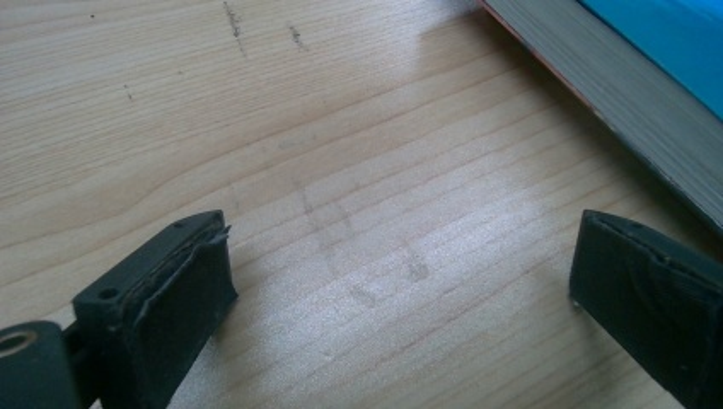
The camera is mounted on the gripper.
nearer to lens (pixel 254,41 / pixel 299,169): pixel 299,169
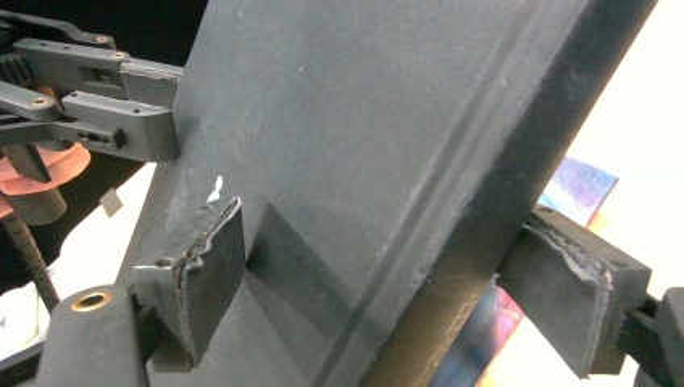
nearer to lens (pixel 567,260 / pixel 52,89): pixel 567,260
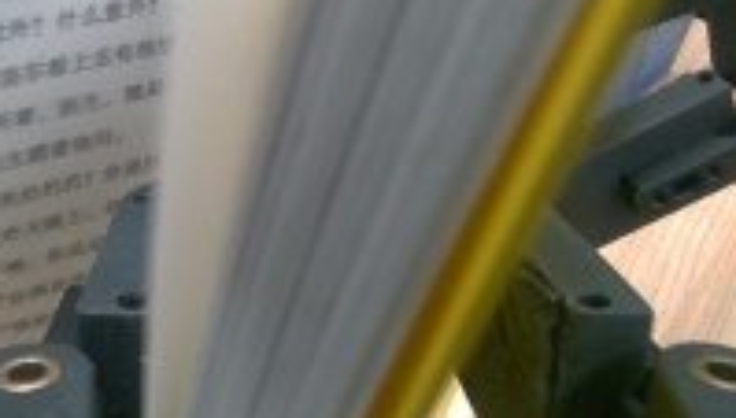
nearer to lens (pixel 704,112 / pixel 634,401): pixel 634,401
